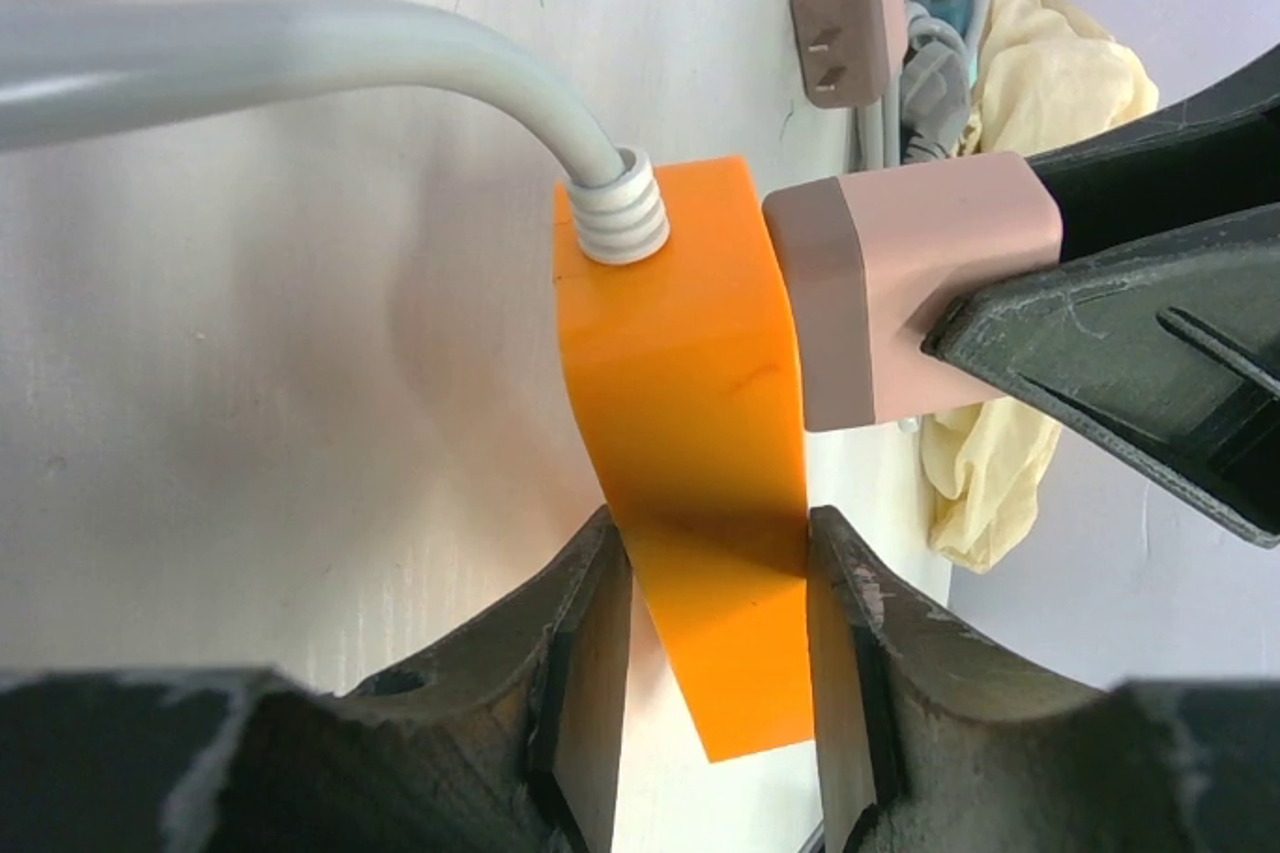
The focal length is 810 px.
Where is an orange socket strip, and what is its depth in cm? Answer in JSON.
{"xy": [674, 324], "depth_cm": 10.5}
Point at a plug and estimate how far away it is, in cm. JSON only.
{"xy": [852, 36], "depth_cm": 26.6}
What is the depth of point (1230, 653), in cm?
62.3
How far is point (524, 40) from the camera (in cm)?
16.0
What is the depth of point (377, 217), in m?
0.13
